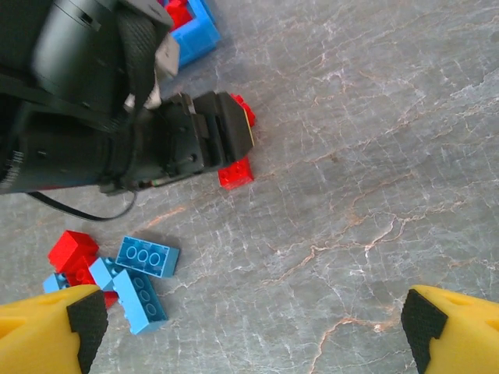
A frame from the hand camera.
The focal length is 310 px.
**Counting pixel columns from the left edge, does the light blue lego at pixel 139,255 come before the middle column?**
yes

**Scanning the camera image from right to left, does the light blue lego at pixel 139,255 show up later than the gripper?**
yes

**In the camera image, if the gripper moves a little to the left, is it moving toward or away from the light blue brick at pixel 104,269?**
toward

